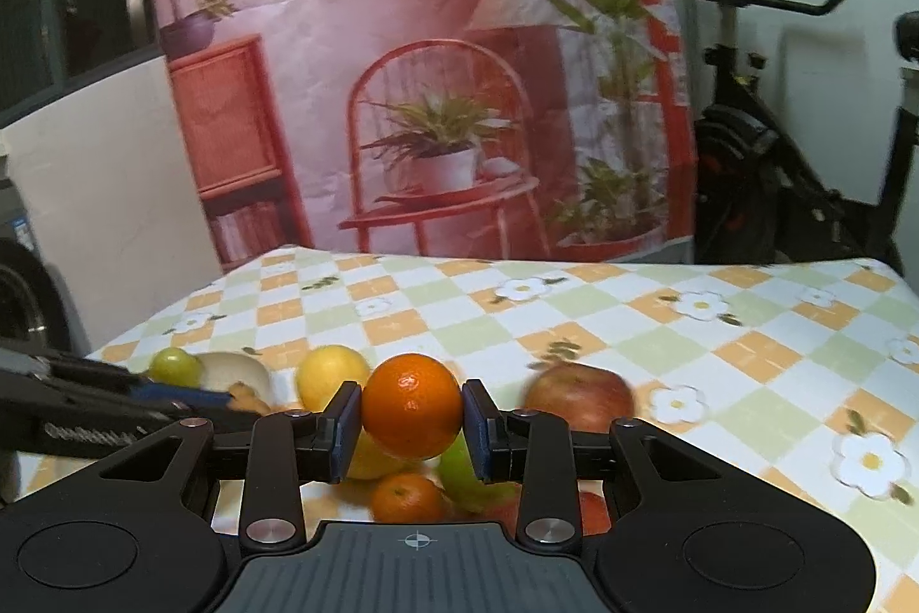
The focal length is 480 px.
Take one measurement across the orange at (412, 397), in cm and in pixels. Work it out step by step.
Actual size ≈ 3.4 cm
Endpoints: (412, 353), (412, 462)
Size in pixels = 462 - 353 = 109 px
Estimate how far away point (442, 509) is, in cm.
21.3
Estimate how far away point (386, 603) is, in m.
0.045
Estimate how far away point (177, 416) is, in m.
0.179
